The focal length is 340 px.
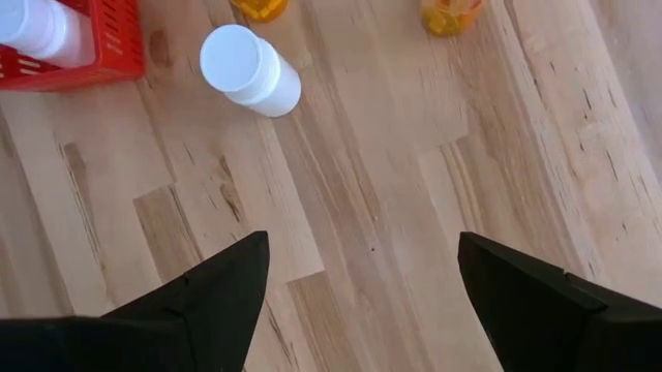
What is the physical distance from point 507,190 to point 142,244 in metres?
0.278

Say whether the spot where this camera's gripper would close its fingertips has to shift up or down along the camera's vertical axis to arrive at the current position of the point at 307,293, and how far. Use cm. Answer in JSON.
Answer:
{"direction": "down", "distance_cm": 6.0}

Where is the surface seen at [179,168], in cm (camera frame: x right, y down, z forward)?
(-12.2, -1.5, 26.0)

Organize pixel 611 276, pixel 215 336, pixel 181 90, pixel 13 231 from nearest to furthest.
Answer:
pixel 215 336 → pixel 611 276 → pixel 181 90 → pixel 13 231

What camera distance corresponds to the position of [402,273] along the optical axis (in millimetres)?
236

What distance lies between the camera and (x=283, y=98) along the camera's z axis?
21.7 centimetres

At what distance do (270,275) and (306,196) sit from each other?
66 mm

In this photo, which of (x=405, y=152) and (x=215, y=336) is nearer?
(x=215, y=336)

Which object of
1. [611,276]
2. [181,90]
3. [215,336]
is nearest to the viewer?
[215,336]

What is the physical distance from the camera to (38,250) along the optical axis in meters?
0.285

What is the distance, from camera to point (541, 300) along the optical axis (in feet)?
0.230

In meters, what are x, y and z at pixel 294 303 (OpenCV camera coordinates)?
(-0.031, 0.086, 0.250)

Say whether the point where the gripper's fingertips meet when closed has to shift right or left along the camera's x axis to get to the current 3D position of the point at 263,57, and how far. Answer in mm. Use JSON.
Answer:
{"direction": "left", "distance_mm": 49}

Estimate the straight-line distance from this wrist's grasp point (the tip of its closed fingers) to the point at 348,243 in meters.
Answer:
0.134

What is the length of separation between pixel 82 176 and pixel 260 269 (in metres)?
0.263

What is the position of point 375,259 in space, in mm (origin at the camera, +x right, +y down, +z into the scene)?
(28, 51, 238)

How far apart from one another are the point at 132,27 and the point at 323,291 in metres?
0.244

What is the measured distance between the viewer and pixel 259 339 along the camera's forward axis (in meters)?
0.255

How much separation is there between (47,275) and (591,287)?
0.375 meters

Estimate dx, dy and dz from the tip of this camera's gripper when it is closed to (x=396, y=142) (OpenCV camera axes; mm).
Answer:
(31, -50, 124)

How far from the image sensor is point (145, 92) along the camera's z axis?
262 mm

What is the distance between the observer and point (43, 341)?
0.115ft

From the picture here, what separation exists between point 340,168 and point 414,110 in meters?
0.065

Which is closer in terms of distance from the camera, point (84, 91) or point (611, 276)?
point (611, 276)

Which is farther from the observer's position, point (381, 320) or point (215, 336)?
point (381, 320)

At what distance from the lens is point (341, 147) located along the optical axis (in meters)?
0.239

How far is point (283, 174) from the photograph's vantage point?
247mm
